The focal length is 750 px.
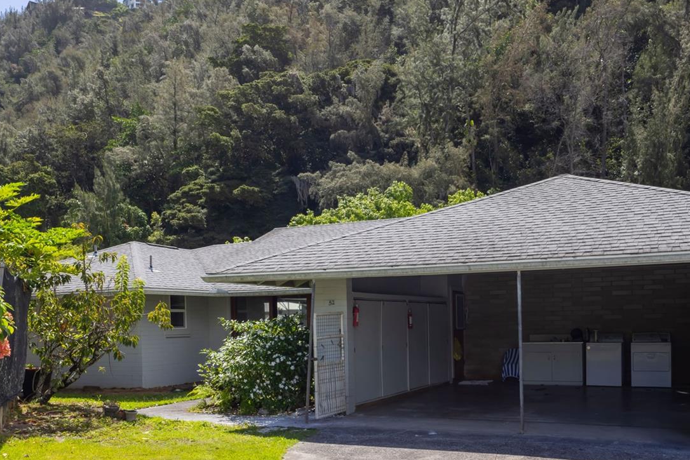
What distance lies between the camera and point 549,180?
46.6ft

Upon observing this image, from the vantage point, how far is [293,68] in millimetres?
52760

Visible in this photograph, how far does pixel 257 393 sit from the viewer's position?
12.5 m

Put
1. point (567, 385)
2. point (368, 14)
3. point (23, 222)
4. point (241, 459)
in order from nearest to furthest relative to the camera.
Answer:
point (241, 459)
point (23, 222)
point (567, 385)
point (368, 14)

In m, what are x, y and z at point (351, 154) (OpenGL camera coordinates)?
(0.34, 4.40, -43.68)

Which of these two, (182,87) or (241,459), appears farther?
(182,87)

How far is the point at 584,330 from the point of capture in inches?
680

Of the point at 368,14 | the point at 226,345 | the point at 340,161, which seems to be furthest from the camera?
the point at 368,14

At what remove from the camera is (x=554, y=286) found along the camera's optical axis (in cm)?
1765

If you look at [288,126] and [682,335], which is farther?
[288,126]

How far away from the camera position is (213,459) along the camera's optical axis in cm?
863

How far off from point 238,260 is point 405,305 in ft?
22.0

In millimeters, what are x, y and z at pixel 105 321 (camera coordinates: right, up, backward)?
(-3989, -1513, -12402)

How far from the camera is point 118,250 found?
66.4 feet

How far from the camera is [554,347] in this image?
1680 cm

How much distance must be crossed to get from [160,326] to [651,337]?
1028 cm

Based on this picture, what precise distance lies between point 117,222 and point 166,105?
12165 millimetres

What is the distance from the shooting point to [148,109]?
5597cm

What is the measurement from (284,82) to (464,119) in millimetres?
13770

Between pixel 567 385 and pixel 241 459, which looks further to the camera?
pixel 567 385

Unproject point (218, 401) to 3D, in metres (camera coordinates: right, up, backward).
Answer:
(-2.21, -2.98, -13.06)

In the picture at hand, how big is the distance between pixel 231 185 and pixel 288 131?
18.8 ft

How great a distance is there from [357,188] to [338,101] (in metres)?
12.7
